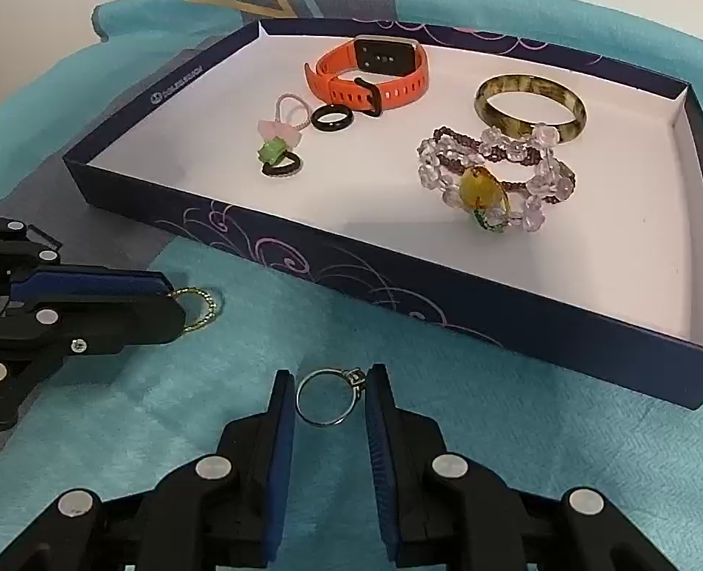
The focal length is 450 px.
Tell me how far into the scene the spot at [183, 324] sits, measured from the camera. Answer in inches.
5.8
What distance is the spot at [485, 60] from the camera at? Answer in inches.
9.3
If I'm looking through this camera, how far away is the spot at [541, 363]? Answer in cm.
13.3
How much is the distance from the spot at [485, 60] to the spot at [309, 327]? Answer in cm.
19.6
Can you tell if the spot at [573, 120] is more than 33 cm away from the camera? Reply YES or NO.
NO
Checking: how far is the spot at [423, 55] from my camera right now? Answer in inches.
9.1
